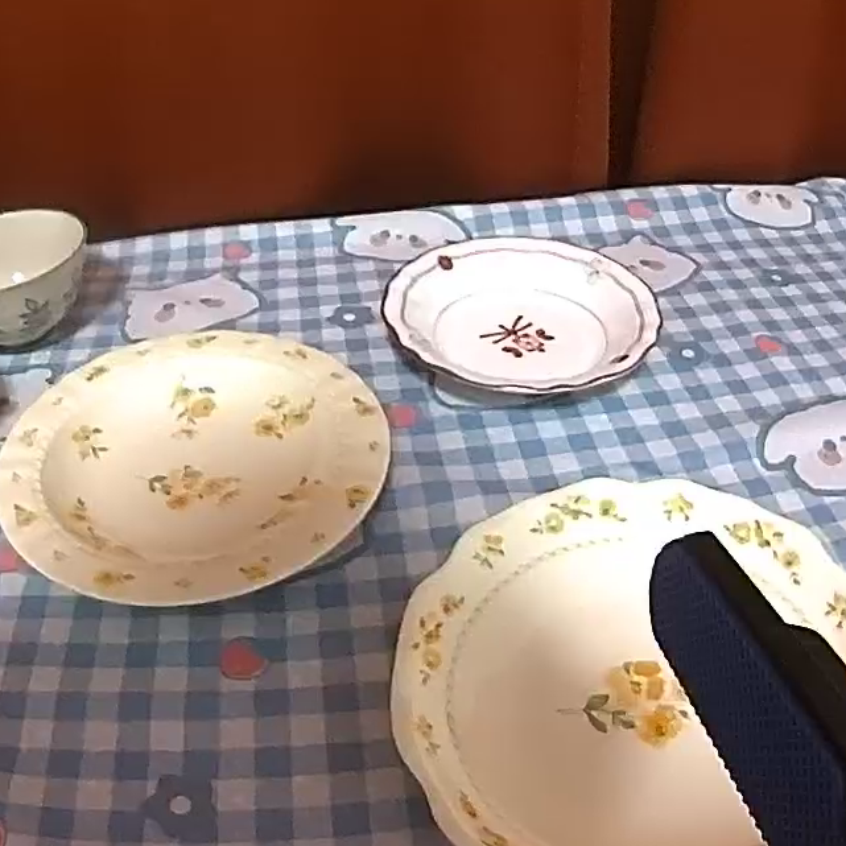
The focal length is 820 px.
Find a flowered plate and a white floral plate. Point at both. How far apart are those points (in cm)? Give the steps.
Flowered plate: at (525, 316), depth: about 53.1 cm
White floral plate: at (188, 471), depth: about 43.2 cm
Gap across the image: about 22.6 cm
Depth gap = 53.1 - 43.2 = 9.9 cm
Distance = sqrt(gap across the image^2 + depth gap^2) = sqrt(22.6^2 + 9.9^2) = 24.7 cm
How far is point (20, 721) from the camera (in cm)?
30.8
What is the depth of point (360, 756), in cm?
29.1
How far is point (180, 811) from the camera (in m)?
0.274
